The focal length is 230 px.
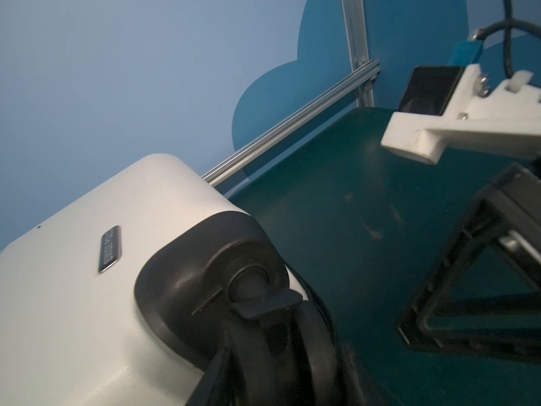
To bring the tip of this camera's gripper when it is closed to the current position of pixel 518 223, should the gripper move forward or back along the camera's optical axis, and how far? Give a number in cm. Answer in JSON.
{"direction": "back", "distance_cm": 2.1}

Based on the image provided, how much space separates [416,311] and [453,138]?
3.54 inches

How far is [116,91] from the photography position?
0.434m

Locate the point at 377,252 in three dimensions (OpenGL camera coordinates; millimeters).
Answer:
(147, -64, -301)

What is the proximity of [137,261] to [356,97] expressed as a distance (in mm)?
653

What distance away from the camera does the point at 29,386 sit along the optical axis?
104mm

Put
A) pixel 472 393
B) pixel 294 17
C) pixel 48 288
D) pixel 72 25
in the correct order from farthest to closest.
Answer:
pixel 294 17
pixel 72 25
pixel 472 393
pixel 48 288

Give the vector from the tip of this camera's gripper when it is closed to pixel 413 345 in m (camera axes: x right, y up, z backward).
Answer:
(0.069, -0.012, -0.018)

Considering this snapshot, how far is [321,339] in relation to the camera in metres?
0.072

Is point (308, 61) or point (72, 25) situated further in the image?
point (308, 61)

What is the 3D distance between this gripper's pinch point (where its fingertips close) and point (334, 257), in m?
0.249

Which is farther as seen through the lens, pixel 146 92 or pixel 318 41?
pixel 318 41

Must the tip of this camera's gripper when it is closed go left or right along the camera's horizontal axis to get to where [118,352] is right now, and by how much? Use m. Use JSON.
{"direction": "left", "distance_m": 0.070}

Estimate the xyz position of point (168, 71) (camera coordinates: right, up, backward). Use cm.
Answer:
(-19.1, 23.1, -45.6)

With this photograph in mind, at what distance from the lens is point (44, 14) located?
0.369 meters

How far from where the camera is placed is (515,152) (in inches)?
4.22

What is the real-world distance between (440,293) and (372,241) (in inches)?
9.14

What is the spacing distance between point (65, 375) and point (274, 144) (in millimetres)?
501

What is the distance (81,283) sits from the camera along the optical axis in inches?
5.46

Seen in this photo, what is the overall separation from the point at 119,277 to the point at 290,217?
316 millimetres

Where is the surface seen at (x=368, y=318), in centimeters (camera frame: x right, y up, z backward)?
(11.4, -12.5, -25.0)

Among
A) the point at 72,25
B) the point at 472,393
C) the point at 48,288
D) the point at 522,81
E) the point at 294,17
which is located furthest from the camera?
the point at 294,17

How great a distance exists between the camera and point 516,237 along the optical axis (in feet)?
0.235

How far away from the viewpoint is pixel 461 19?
389mm

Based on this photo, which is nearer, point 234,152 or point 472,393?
point 472,393

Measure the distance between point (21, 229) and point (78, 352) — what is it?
521mm

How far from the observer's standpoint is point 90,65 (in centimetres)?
40.9
